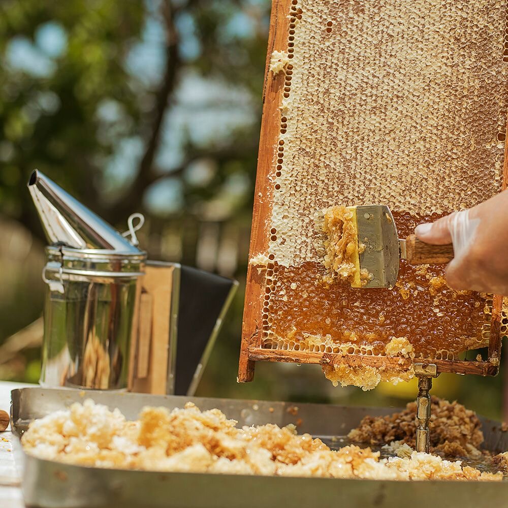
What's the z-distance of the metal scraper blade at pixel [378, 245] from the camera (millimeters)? 777 mm
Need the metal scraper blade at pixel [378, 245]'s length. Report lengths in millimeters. 74 mm
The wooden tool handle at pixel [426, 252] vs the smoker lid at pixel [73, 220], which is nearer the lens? the wooden tool handle
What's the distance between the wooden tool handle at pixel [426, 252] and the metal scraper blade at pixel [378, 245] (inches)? 2.0 in
